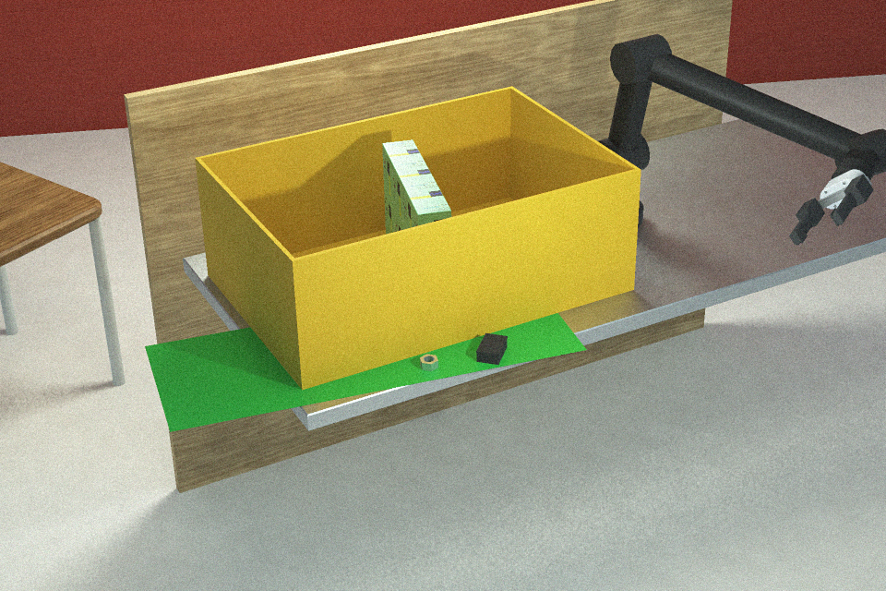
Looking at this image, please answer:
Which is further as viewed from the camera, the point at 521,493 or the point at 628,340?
the point at 628,340

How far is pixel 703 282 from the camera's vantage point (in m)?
2.455

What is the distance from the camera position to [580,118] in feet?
10.117

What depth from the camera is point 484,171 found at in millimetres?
2676

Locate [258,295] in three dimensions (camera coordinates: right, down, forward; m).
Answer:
(-0.285, -0.001, 2.267)

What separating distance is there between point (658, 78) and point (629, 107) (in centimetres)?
7.9

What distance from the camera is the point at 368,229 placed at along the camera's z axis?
2.610m

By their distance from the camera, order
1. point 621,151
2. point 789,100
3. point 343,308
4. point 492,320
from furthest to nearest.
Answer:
point 789,100 → point 621,151 → point 492,320 → point 343,308

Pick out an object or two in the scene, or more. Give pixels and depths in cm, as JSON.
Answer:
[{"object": "block", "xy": [492, 348], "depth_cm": 224.9}]

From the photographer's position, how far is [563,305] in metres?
2.374

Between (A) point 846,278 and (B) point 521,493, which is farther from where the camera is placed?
(A) point 846,278

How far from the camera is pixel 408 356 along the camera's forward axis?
89.18 inches

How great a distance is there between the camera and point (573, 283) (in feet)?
7.754

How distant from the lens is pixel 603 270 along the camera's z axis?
238.2 cm

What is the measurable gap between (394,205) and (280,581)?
0.815m

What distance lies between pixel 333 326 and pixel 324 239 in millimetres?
431

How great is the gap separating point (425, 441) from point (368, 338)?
98.9cm

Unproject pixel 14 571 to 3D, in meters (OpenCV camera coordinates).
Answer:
(-0.825, 0.530, 2.822)
